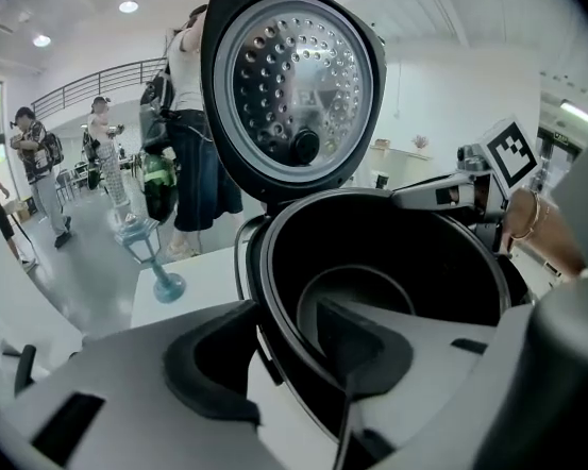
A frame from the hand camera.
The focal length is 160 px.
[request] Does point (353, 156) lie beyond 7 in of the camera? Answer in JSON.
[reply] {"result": true}
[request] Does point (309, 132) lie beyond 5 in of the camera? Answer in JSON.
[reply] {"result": true}
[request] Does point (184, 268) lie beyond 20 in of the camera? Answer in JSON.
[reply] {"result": false}
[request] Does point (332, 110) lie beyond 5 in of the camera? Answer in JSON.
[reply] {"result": true}
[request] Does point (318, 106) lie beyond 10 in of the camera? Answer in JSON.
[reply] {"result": false}
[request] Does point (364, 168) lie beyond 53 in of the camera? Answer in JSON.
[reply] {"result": true}
